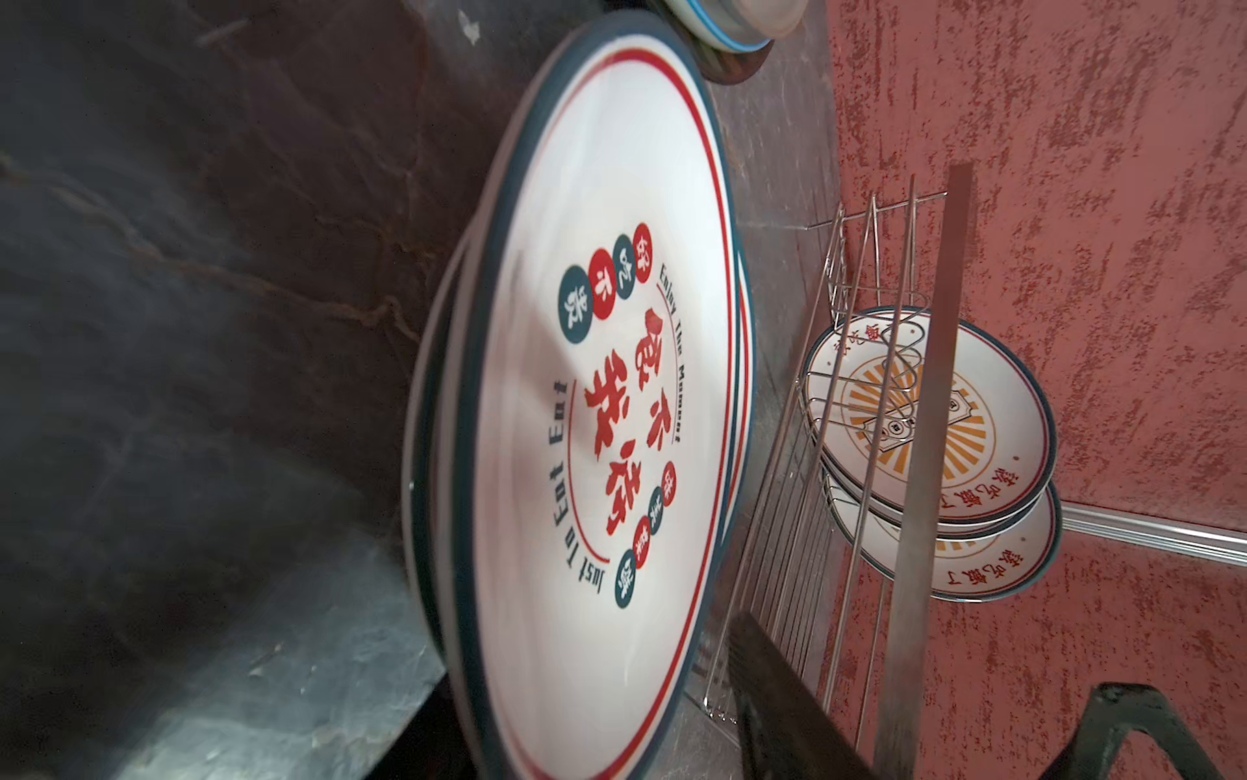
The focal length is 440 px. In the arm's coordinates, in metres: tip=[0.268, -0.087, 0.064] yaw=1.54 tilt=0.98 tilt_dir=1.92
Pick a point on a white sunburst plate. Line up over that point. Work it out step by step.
White sunburst plate: pixel (1002, 429)
Going straight down, the gripper lands at: (455, 559)
Gap right in the image ≈ 0.376 m
Gap up in the image ≈ -0.018 m (as if seen from straight overhead; perspective puts the point's pixel above the landing spot)
Image right, in the arm's axes = (cos(yaw), sin(yaw)) = (cos(1.54), sin(1.54)) = (0.031, 1.000)
Image up, in the arm's axes = (-sin(yaw), cos(yaw)) = (-1.000, 0.031)
Move = gap right * image right + gap up * image up = 0.376 * (0.031, 1.000) + (-0.018) * (-1.000, 0.031) = (0.030, 0.375) m
Target = tip + move = (0.268, -0.087) + (0.030, 0.375) = (0.298, 0.288) m
Distance to move = sqrt(0.030^2 + 0.375^2) = 0.376 m
Lined up before the move (within 0.02 m)? 0.376 >= 0.02, so no
